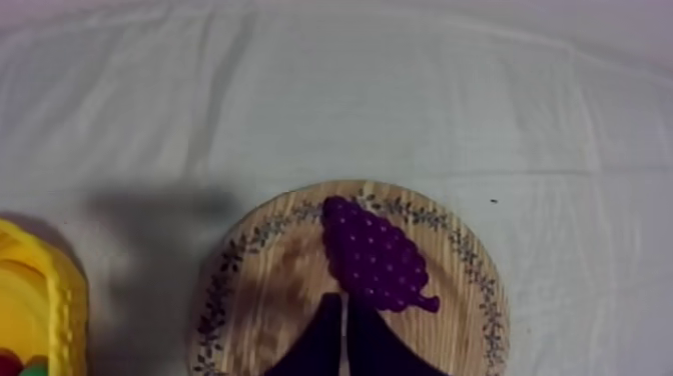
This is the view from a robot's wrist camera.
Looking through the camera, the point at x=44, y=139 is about 36 cm away.
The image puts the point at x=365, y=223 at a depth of 39 cm.
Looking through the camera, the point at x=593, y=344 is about 40 cm away.
